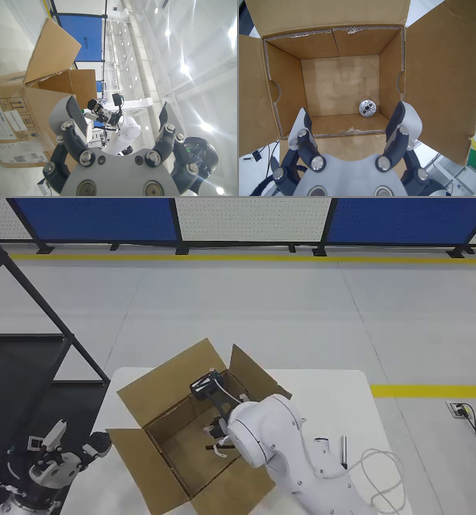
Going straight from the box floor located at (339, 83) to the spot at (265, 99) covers 8.3 in.
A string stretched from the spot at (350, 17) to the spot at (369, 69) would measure 7.5 in.
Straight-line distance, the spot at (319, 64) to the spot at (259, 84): 7.4 in.
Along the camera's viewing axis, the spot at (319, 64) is 12.8 in out.
